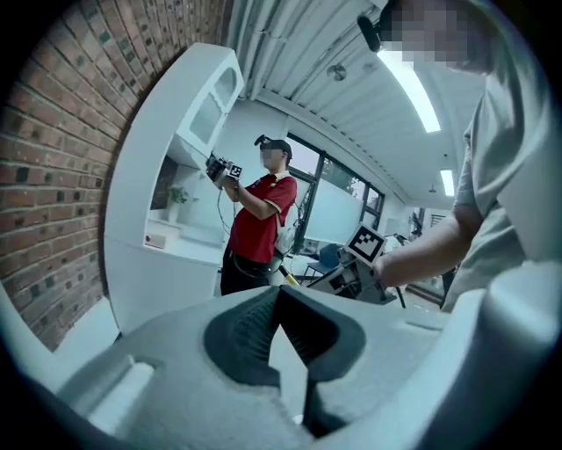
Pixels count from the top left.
Give me the range from the camera to the point at x=230, y=215. Reply in plain English.
Answer: The range from the camera to the point at x=230, y=215 is 5.7 feet.
Which of the point at x=259, y=193 or the point at x=323, y=132 is the shorter distance from the camera? Reply in plain English.
Answer: Between the point at x=259, y=193 and the point at x=323, y=132, the one more in the foreground is the point at x=259, y=193.
Which one is more in the foreground, the point at x=273, y=204 or the point at x=212, y=281? Reply in plain English.
Answer: In the comparison between the point at x=273, y=204 and the point at x=212, y=281, the closer to the camera is the point at x=212, y=281.
Depth to the point at x=242, y=140, please. Reply in plain English.
Answer: Looking through the camera, the point at x=242, y=140 is about 5.4 feet away.
What is the distance between the camera and the point at x=260, y=124? Reply in plain English.
Answer: The depth of the point at x=260, y=124 is 5.6 feet.
